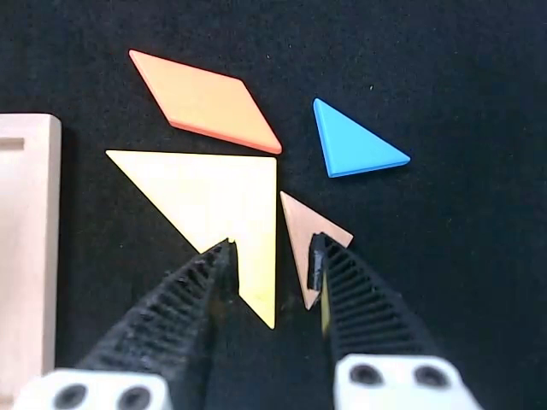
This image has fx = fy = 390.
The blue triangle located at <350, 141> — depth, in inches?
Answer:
6.4
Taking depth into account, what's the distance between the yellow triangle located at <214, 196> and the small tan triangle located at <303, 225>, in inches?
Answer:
1.5
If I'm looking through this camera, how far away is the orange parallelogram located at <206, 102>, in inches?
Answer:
6.5
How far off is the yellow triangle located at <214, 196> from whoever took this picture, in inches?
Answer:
6.3
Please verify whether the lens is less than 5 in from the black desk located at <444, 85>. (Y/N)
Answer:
N
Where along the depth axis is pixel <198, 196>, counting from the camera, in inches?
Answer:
6.3
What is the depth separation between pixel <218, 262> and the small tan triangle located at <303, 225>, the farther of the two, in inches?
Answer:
1.6
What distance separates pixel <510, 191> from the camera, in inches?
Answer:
6.8
